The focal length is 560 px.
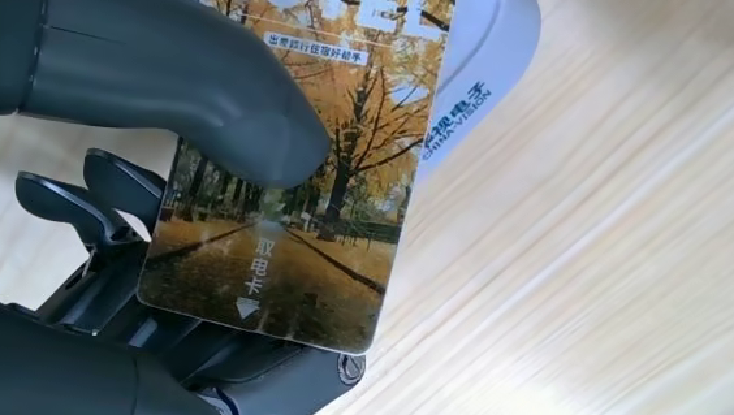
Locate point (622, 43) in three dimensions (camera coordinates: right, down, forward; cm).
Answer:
(8.6, -5.5, 20.2)

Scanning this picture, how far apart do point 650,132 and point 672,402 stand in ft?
0.564

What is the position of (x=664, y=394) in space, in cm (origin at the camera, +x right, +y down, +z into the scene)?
(15.6, 10.0, 30.7)

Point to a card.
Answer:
(363, 187)

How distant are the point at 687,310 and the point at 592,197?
0.309 ft

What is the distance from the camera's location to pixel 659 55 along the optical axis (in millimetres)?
206

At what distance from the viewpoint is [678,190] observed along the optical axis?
238mm

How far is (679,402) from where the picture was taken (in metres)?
0.315

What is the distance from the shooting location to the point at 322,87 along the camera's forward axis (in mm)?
123

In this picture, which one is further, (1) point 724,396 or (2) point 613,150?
(1) point 724,396

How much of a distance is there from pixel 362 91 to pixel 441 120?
41 mm

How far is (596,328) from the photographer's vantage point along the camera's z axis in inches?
10.53

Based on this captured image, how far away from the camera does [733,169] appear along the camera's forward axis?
0.784ft

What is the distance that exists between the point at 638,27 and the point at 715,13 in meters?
0.026

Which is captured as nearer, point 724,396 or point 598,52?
point 598,52

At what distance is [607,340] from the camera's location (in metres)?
0.273

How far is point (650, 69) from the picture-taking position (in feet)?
0.684
